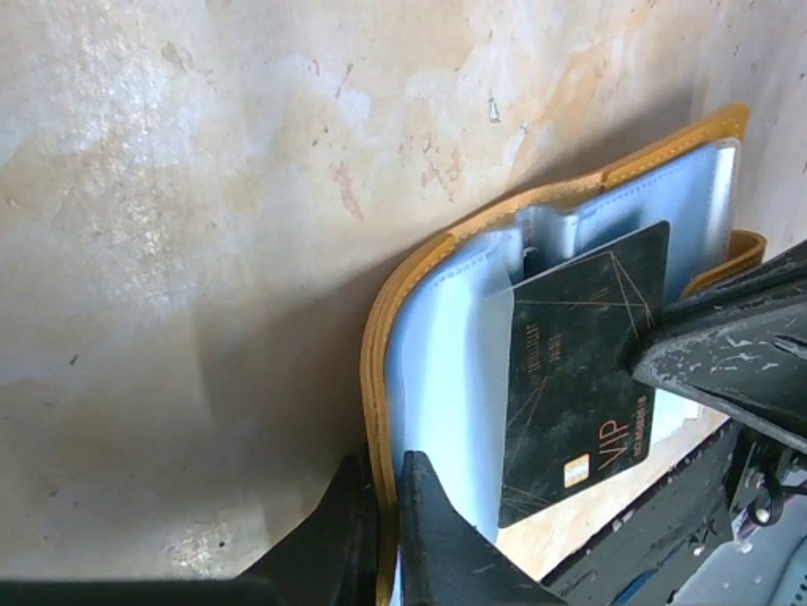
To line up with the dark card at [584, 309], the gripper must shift right.
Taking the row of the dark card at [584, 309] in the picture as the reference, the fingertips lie below it.
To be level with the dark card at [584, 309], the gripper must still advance 0.039 meters.
